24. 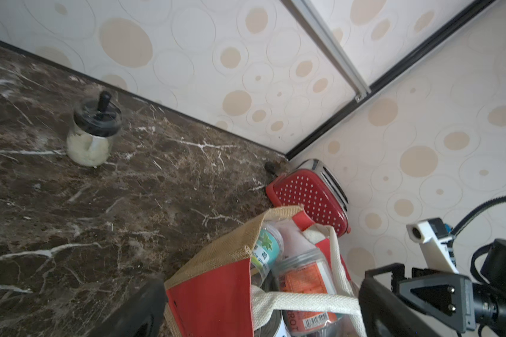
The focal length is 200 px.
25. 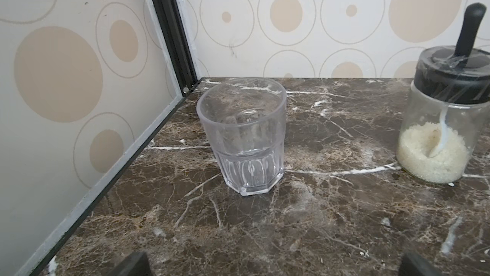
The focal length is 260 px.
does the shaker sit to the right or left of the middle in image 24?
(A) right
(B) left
(B)
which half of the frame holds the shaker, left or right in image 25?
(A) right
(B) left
(A)
